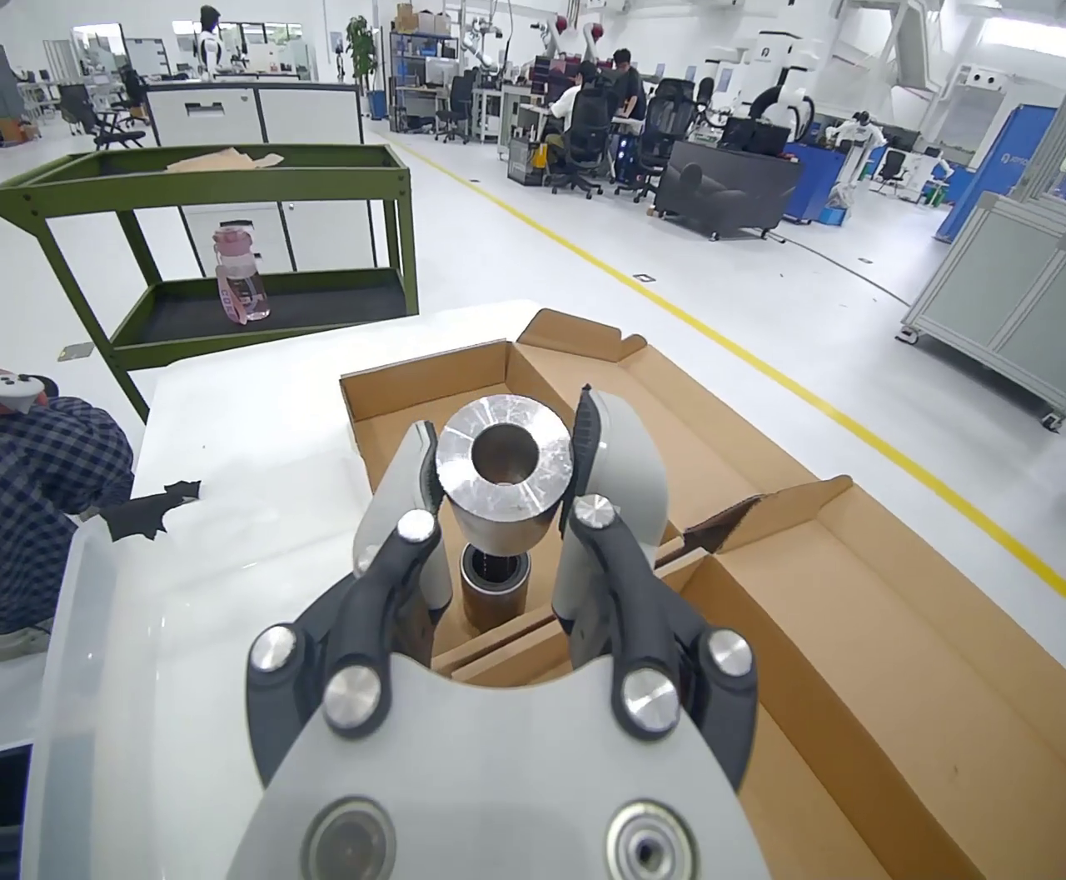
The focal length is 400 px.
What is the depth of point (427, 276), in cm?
211.7
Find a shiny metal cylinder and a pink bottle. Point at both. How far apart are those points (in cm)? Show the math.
Shiny metal cylinder: pixel (501, 508), depth ≈ 10.3 cm
Pink bottle: pixel (242, 294), depth ≈ 95.0 cm
Offset in the image plane ≈ 75.3 cm
Depth offset = 95.0 - 10.3 = 84.7 cm
Straight-line distance = sqrt(offset in the image plane^2 + depth offset^2) = sqrt(75.3^2 + 84.7^2) = 113.3 cm
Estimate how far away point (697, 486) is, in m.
0.389
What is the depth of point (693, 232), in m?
3.047
